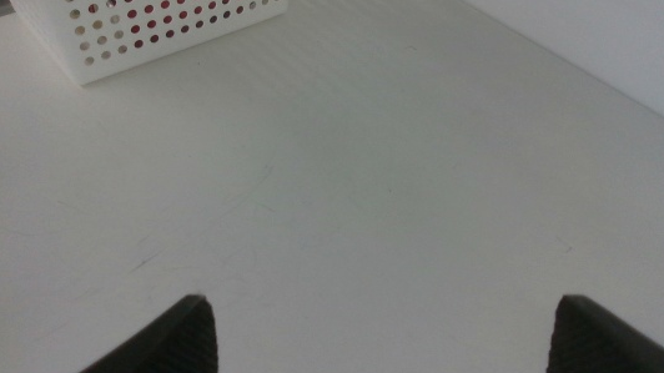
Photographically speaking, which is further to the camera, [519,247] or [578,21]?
[578,21]

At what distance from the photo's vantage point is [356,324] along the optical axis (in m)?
0.392

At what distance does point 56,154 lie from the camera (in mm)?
488

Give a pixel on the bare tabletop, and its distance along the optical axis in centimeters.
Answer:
[382, 159], 50.1 centimeters

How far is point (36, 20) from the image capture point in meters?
0.519

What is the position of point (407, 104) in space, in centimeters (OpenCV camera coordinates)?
(7.4, -8.1, 55.3)

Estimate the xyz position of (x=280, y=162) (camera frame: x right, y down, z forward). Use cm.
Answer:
(-4.5, -2.1, 49.3)

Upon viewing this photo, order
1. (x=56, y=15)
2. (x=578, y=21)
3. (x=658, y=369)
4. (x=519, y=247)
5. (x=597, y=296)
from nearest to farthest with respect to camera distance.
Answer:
(x=658, y=369) → (x=597, y=296) → (x=519, y=247) → (x=56, y=15) → (x=578, y=21)

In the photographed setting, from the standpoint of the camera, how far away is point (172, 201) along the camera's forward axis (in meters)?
0.460

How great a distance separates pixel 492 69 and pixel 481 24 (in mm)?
86

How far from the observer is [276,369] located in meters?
0.370

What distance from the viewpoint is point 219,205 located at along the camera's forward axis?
46.0 centimetres

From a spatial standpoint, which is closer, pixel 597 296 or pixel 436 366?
pixel 436 366

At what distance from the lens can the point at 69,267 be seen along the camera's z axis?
41.5cm

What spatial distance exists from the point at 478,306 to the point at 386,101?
0.760 feet

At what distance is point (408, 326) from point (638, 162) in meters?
0.281

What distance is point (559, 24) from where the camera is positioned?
59.0cm

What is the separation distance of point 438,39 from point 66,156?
0.396 meters

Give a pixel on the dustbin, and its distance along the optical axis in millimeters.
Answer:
[146,9], 529 millimeters
